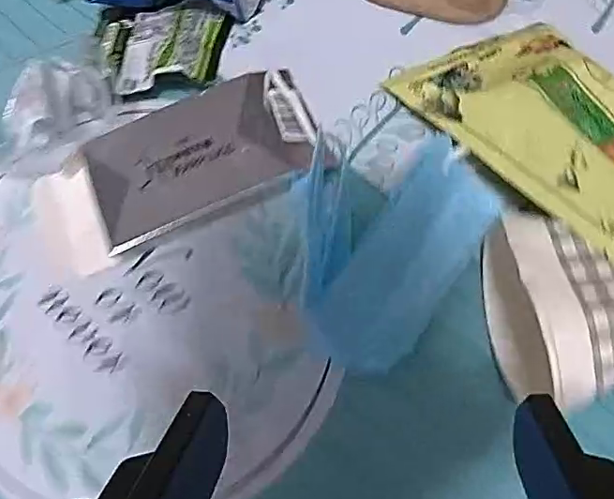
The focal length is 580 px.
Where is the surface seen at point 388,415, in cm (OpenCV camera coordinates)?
(3.5, 7.3, 24.6)

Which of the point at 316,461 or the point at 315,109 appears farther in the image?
the point at 315,109

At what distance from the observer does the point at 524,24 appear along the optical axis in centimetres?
34.5

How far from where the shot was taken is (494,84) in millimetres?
294

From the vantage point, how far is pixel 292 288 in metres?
0.27

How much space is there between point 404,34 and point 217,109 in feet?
0.44

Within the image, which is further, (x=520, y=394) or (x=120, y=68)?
(x=120, y=68)

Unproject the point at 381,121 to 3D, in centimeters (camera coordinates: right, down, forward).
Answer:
(4.0, -7.1, 31.1)

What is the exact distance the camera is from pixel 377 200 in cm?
29.0

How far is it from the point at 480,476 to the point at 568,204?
0.13m

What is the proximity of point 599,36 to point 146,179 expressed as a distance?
12.29 inches

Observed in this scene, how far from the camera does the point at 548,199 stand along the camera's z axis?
9.72 inches

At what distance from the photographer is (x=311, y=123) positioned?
11.90 inches

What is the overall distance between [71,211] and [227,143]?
0.302 feet

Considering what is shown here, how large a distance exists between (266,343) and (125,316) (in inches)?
2.76

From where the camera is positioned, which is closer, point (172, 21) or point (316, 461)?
point (316, 461)

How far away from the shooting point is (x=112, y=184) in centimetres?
27.9

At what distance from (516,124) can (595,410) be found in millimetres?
150

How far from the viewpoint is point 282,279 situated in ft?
0.90

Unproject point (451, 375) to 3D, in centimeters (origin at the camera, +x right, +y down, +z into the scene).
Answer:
(6.5, 5.8, 25.3)

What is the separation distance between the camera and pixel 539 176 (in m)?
0.26
